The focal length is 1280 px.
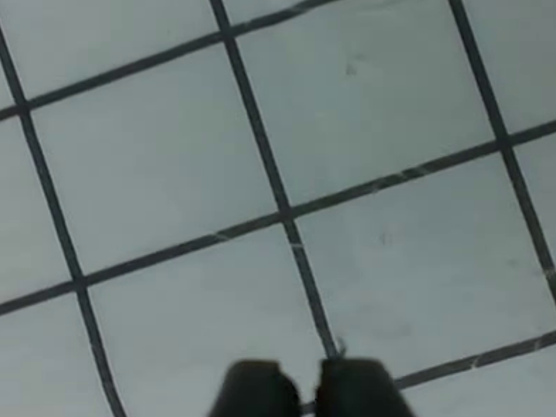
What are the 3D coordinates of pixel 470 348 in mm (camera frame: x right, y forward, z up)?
(39, 261, -28)

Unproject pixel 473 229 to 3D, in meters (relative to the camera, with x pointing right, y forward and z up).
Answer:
(0.040, 0.260, -0.004)

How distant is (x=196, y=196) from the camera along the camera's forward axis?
0.268 metres

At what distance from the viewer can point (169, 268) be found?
269mm

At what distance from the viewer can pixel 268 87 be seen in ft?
0.868

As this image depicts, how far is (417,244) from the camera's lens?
262mm

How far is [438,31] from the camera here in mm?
259

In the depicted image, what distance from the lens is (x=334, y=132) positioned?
263 millimetres

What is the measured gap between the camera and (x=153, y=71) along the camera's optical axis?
0.268 m

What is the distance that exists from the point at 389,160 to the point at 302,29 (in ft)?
0.107

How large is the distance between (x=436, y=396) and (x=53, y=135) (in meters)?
0.097

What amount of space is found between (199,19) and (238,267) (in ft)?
0.173

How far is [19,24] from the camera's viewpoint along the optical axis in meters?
0.272

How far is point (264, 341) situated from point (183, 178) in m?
0.038

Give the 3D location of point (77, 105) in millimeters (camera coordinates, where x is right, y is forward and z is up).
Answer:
(-43, 271, 22)

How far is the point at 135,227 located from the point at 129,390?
0.034 metres

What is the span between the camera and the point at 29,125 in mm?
272

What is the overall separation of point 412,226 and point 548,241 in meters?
0.027
